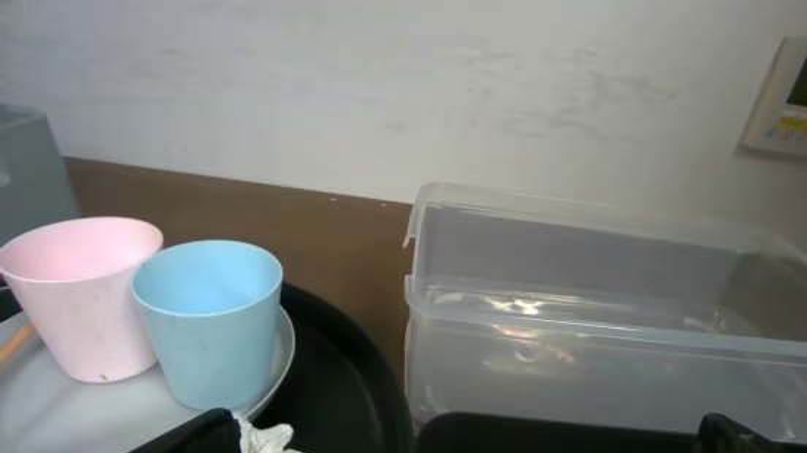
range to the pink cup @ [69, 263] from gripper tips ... 0.316m.
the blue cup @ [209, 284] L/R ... Left.
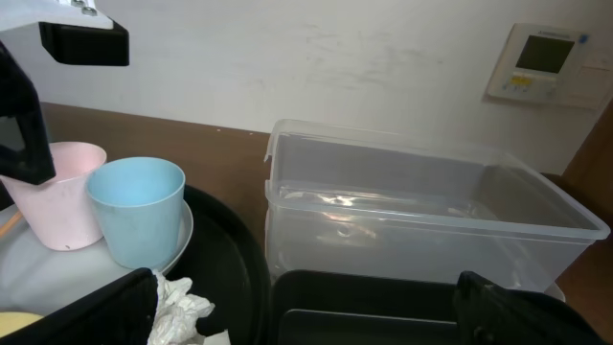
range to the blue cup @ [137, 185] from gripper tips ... 0.260m.
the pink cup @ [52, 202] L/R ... Left.
